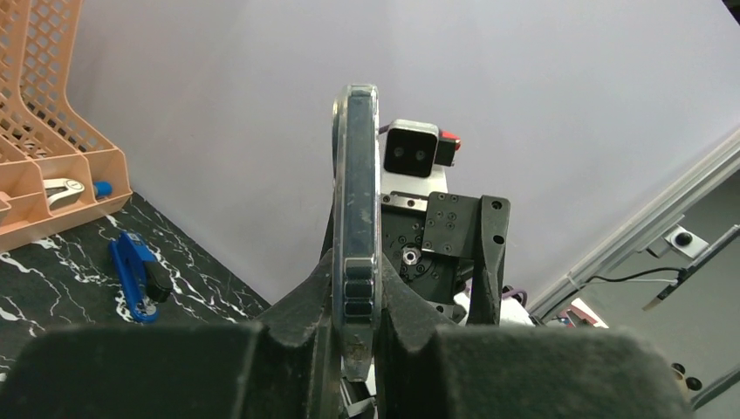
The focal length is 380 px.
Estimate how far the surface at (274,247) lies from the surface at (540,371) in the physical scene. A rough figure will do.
Looks like 773 mm.

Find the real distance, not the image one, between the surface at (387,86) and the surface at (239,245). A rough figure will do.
About 433 mm apart.

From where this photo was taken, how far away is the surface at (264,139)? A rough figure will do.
Somewhere near 723 mm.

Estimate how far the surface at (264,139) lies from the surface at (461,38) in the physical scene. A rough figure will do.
Around 400 mm.

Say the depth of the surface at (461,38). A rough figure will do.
Close to 652 mm.

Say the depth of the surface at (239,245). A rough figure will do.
780 mm, roughly.

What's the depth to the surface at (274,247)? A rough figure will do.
It's 776 mm away.

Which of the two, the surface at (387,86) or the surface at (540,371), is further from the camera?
It's the surface at (387,86).

